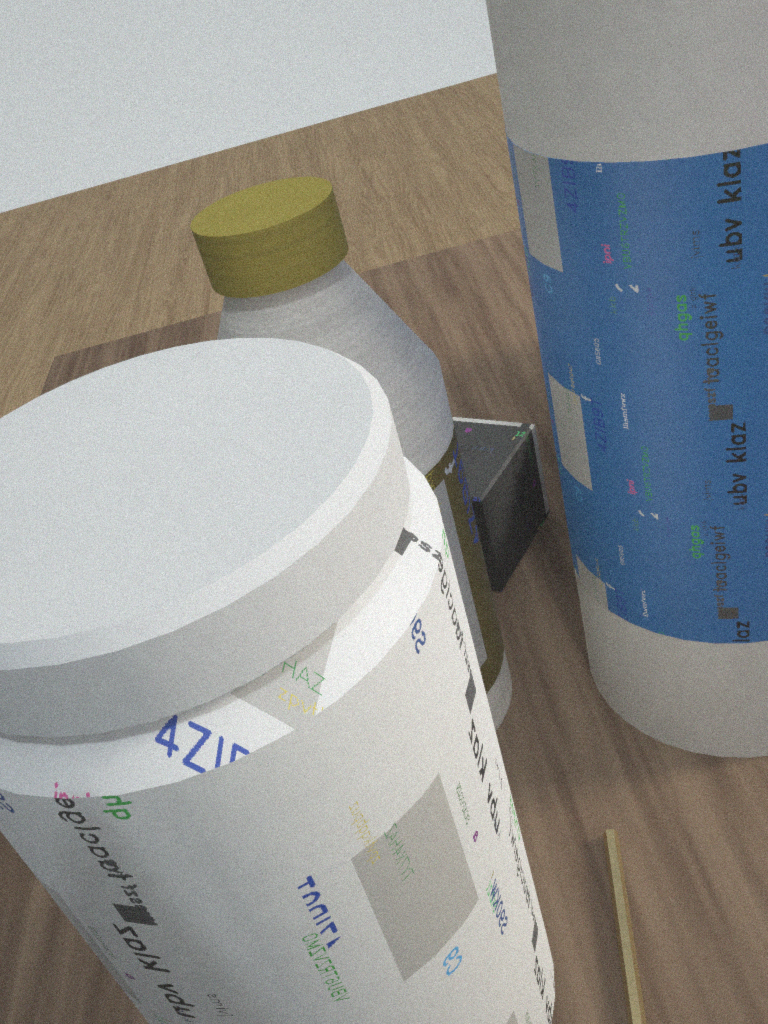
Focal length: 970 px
- z offset point <572, 499> from point <233, 398>: 9 centimetres
- z offset point <325, 173> from point <198, 237>: 350 centimetres
- z offset point <250, 242> from point <733, 205>: 3 centimetres
